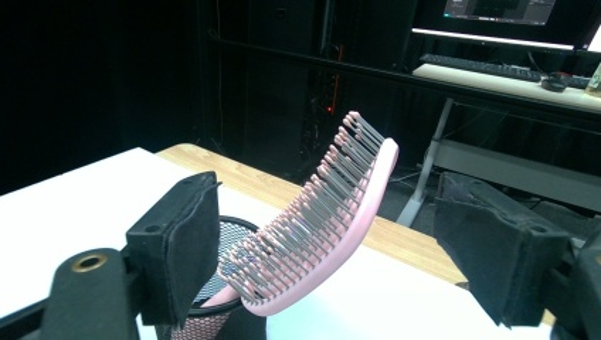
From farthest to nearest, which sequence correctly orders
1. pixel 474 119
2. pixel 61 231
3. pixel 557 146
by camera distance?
1. pixel 474 119
2. pixel 557 146
3. pixel 61 231

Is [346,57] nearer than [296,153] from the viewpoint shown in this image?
No

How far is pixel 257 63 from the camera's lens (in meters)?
1.472

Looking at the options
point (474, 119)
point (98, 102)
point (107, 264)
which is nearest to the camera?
point (107, 264)

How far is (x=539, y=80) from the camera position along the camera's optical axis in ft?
3.593

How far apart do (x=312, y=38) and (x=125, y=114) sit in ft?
2.775

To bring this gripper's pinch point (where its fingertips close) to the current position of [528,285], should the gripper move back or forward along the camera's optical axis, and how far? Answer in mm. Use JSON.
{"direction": "back", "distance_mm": 45}

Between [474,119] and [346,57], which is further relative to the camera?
[346,57]

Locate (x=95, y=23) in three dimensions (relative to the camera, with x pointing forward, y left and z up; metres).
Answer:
(1.017, 0.679, 0.493)

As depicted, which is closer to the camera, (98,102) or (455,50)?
(98,102)

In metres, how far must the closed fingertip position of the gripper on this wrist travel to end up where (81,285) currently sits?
0.076

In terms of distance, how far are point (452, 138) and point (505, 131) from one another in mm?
243

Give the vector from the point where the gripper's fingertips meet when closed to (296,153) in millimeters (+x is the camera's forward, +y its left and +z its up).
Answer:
(1512, 21, 100)

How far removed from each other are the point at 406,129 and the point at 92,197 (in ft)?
5.518

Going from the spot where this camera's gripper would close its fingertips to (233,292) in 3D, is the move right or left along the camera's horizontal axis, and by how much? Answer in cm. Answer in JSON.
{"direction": "left", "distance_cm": 4.8}

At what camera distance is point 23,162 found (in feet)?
3.256

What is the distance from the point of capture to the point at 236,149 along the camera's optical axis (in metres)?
1.642

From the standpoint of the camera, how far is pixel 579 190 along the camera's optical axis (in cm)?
131.2

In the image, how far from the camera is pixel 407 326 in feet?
0.920

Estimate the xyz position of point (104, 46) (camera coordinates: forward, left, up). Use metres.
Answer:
(1.063, 0.679, 0.436)

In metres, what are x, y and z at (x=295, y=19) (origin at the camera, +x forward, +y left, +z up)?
(1.337, 0.016, 0.664)

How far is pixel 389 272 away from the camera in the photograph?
0.336 m

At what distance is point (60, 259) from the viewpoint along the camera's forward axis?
30.9 cm

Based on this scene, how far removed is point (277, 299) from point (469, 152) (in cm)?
156.8

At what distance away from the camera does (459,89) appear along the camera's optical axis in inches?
34.01

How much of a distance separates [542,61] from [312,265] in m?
1.519

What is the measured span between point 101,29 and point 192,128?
53.2 cm
